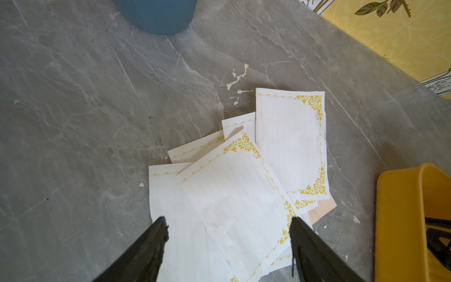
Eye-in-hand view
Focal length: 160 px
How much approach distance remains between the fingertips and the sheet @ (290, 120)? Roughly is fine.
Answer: 15 centimeters
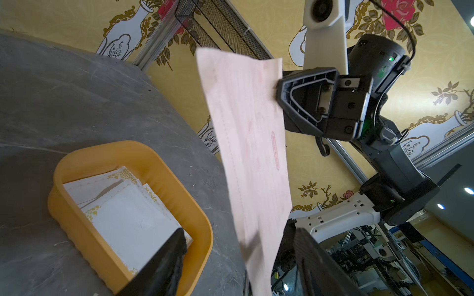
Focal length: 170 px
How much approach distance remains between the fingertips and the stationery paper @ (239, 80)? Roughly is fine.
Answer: 3 centimeters
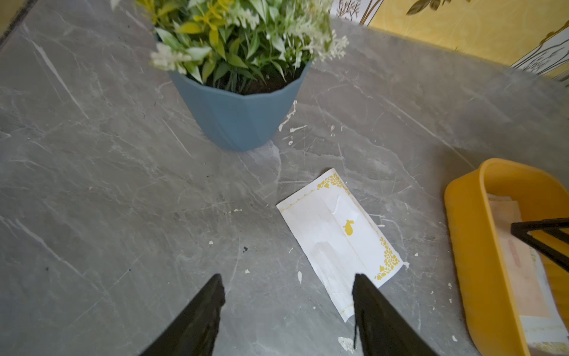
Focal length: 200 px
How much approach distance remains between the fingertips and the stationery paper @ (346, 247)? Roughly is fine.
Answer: 12 centimeters
